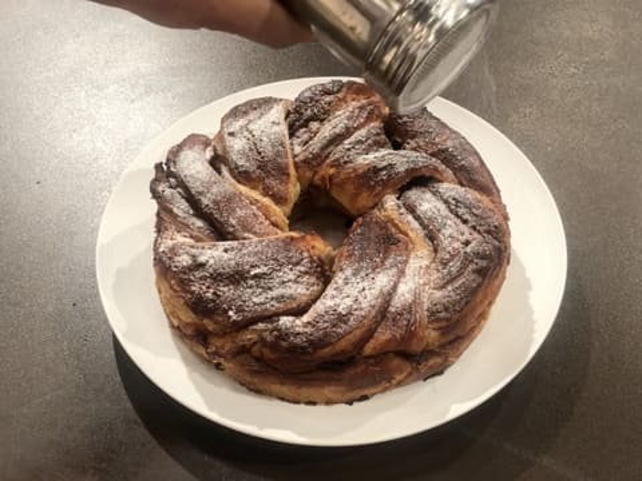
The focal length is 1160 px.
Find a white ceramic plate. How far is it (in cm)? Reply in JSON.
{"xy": [381, 410], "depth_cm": 71.4}
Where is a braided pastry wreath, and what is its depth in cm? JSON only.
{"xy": [301, 275], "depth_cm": 72.3}
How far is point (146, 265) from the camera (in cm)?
79.3
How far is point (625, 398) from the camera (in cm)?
76.9
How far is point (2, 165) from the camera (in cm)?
92.6
